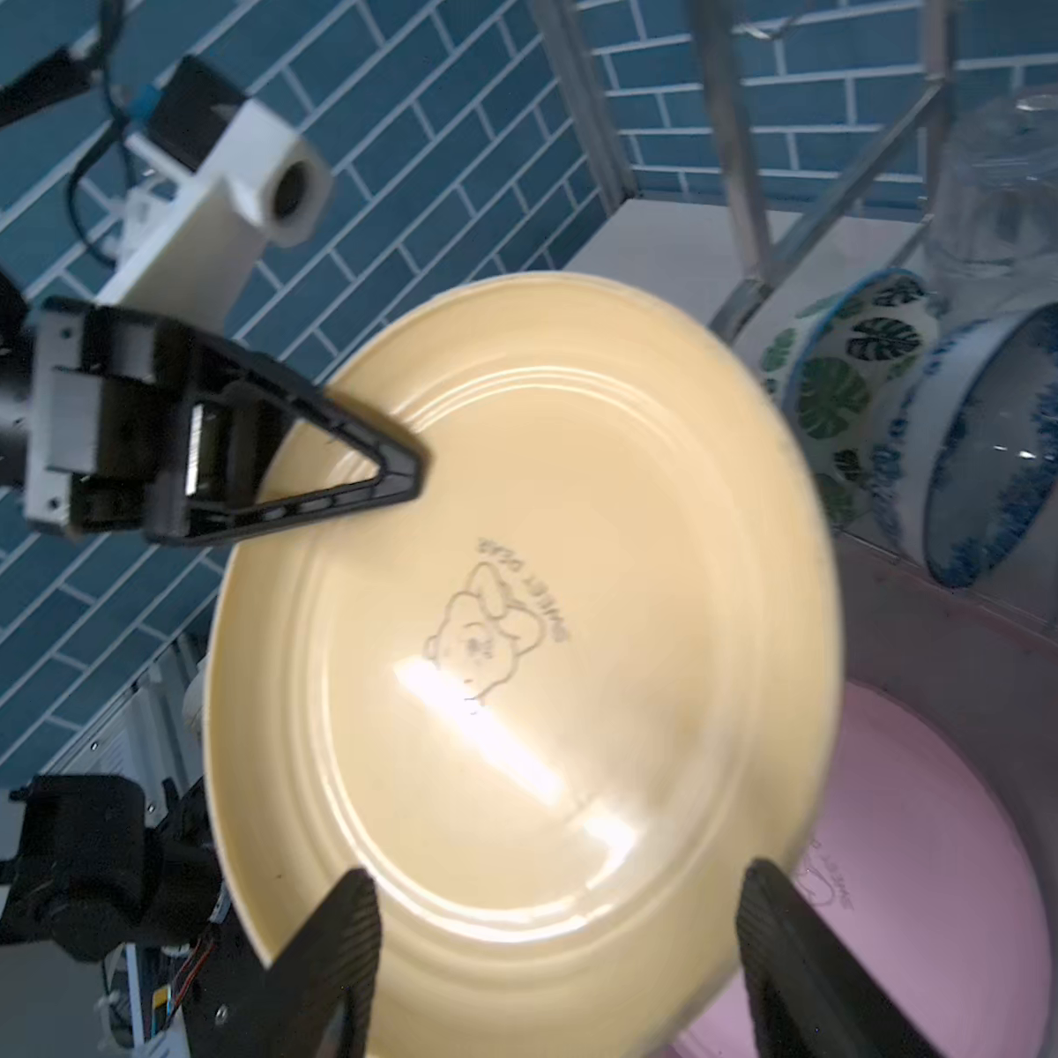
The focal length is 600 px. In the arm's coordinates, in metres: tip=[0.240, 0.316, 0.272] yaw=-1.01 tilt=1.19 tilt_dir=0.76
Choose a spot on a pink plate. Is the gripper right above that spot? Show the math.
Pink plate: pixel (913, 875)
Spot straight below the gripper: (658, 947)
Gap right in the picture ~ 0.066 m
Gap up in the picture ~ 0.039 m
Picture right, in the arm's axes = (cos(yaw), sin(yaw)) = (cos(-1.01), sin(-1.01)) = (0.532, -0.847)
Picture up, in the arm's axes = (-sin(yaw), cos(yaw)) = (0.847, 0.532)
Move = gap right * picture right + gap up * picture up = 0.066 * (0.532, -0.847) + 0.039 * (0.847, 0.532) = (0.068, -0.035) m
New position = tip + move = (0.240, 0.316) + (0.068, -0.035) = (0.308, 0.281) m
Length of the move = sqrt(0.068**2 + (-0.035)**2) = 0.076 m
Lined up (within 0.02 m)? 0.076 >= 0.02, so no
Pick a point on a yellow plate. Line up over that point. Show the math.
Yellow plate: pixel (525, 677)
Spot straight below the gripper: (658, 947)
Gap right in the picture ~ -0.028 m
Gap up in the picture ~ 0.064 m
Picture right, in the arm's axes = (cos(yaw), sin(yaw)) = (cos(-1.01), sin(-1.01)) = (0.532, -0.847)
Picture up, in the arm's axes = (-sin(yaw), cos(yaw)) = (0.847, 0.532)
Move = gap right * picture right + gap up * picture up = -0.028 * (0.532, -0.847) + 0.064 * (0.847, 0.532) = (0.039, 0.058) m
New position = tip + move = (0.240, 0.316) + (0.039, 0.058) = (0.279, 0.374) m
Length of the move = sqrt(0.039**2 + 0.058**2) = 0.070 m
Lined up to begin with (within 0.02 m)? 0.070 >= 0.02, so no
